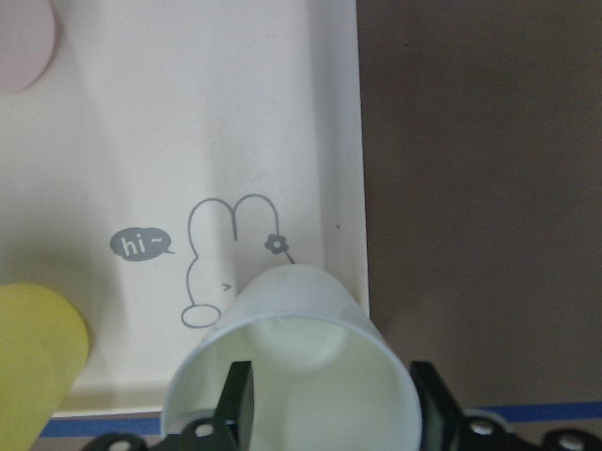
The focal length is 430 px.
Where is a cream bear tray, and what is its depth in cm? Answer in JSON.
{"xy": [181, 155], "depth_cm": 19.9}
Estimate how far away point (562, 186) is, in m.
0.20
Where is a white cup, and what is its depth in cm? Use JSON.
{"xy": [335, 390], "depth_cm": 18.2}
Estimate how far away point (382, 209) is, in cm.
20.5
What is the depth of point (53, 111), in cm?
19.3
